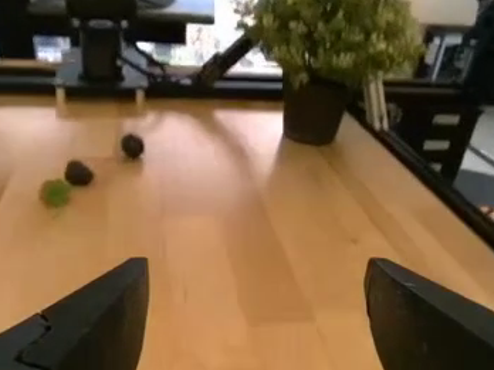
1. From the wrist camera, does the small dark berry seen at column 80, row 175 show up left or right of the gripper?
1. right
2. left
2. left
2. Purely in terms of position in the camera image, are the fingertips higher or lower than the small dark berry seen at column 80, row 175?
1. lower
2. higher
1. lower
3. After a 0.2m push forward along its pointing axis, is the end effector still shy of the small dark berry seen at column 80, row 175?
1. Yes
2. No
1. Yes
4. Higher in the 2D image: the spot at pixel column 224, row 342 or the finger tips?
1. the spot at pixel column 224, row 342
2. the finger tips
2. the finger tips
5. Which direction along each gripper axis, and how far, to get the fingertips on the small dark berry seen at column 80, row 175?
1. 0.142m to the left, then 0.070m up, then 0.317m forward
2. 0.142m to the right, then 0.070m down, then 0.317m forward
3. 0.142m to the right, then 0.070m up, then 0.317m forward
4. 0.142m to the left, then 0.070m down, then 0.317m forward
4. 0.142m to the left, then 0.070m down, then 0.317m forward
